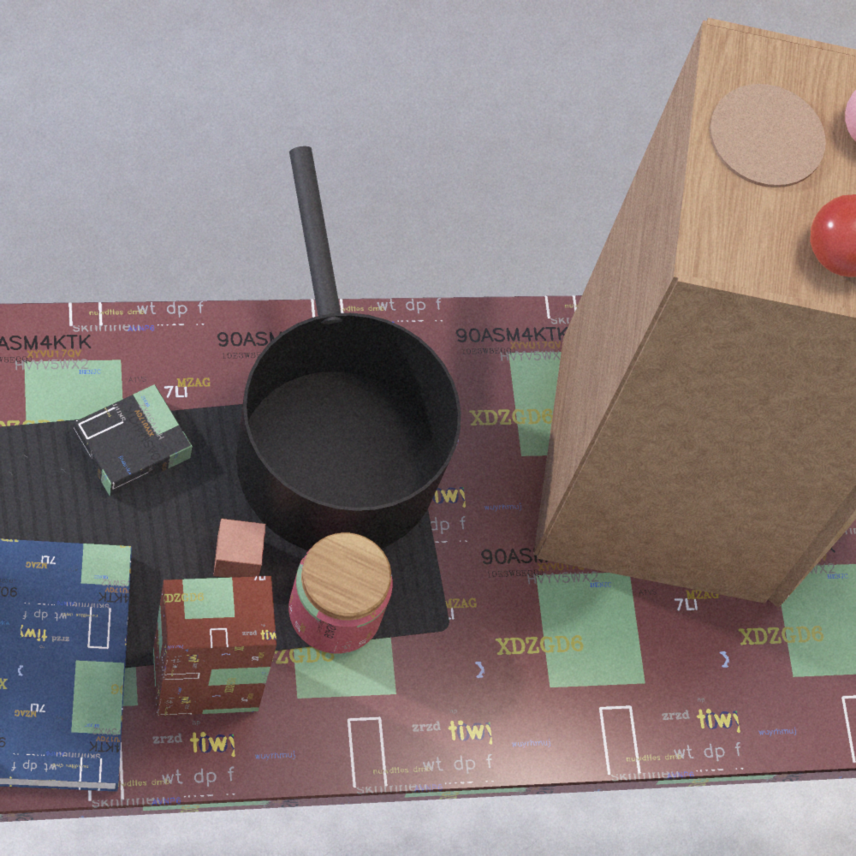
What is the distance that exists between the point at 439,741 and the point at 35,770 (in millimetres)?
365

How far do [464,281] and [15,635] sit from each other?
0.96 m

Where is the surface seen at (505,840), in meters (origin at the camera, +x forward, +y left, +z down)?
(3.025, -0.097, 0.515)

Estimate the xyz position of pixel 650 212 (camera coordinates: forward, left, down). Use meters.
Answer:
(1.993, -0.183, -0.177)

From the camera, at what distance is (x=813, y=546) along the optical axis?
219.1 centimetres

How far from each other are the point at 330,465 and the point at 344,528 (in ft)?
0.37

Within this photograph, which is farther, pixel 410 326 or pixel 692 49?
pixel 410 326

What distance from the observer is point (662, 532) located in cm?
220.6

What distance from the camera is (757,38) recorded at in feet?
6.29

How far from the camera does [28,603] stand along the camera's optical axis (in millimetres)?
2175

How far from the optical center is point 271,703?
2198 millimetres

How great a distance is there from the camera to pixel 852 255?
179.0 cm

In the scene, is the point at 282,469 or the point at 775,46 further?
the point at 282,469

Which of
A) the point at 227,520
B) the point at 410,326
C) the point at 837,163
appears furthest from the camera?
the point at 410,326

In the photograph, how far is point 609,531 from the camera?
2.22 meters

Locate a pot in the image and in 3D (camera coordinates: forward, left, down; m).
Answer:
[343, 413], at (2.328, 0.081, -0.014)

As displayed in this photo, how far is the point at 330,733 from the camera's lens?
7.200 feet

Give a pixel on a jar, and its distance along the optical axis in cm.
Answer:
[341, 593], 214.9 cm

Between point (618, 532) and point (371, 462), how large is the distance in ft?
0.83
